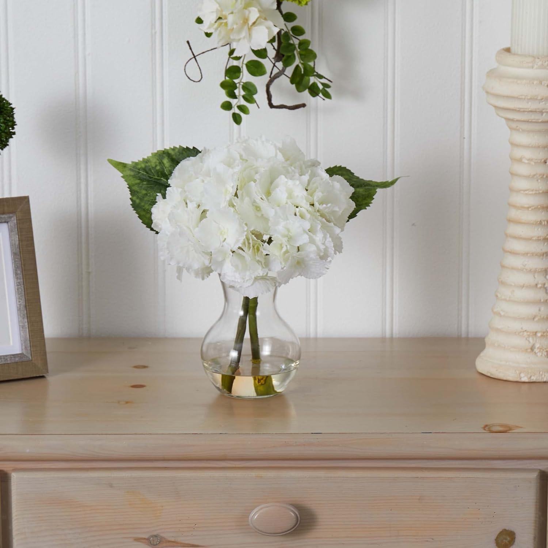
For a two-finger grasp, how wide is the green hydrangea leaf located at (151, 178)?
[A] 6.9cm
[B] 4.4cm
A
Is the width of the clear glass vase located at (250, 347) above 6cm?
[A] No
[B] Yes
B
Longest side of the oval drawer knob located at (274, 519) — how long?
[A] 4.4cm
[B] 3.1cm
A
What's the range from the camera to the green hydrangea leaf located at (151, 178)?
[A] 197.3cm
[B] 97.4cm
B
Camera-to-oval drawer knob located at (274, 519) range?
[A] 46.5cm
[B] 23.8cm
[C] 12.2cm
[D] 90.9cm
D
